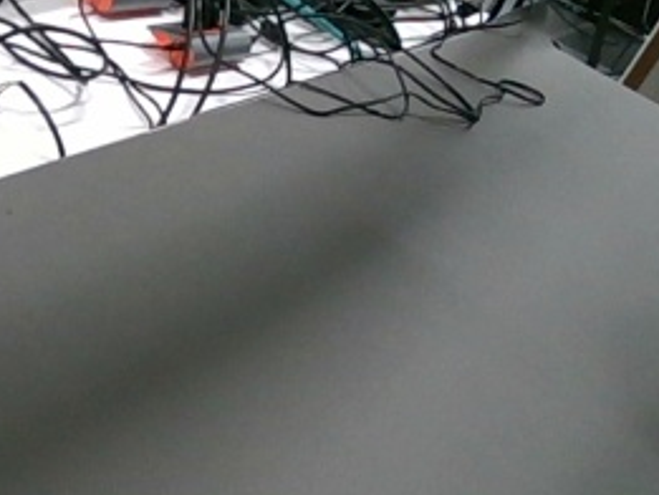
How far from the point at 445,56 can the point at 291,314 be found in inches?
25.21

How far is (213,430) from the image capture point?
1.752 ft

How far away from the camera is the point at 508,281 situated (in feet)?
2.68

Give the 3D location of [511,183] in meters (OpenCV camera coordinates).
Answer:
(0.169, -0.061, 0.988)

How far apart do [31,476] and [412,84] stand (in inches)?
28.98

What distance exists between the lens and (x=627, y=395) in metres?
0.75

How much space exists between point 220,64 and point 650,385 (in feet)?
1.54

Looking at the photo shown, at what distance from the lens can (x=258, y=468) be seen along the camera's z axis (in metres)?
0.53

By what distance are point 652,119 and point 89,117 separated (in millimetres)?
827

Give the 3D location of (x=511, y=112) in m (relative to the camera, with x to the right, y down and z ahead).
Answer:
(0.198, -0.151, 1.155)

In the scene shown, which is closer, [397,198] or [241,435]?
[241,435]

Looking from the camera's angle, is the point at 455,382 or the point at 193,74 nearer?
the point at 455,382

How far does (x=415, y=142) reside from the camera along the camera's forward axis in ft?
3.19

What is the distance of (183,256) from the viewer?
0.66m

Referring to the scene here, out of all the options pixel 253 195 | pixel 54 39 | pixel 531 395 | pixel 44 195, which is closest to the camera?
pixel 44 195

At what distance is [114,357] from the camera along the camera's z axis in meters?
0.55

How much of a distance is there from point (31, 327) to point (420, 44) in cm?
77.9

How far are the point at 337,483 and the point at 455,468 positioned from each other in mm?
88

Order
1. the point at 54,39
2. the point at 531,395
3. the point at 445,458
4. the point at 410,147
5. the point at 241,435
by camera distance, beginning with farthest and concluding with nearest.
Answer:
the point at 410,147 → the point at 54,39 → the point at 531,395 → the point at 445,458 → the point at 241,435

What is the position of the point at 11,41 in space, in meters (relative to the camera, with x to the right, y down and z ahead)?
(-0.277, -0.181, 0.824)

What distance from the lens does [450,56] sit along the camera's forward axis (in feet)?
4.01

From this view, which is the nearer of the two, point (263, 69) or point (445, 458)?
point (445, 458)

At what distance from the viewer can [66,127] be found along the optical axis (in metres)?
0.75
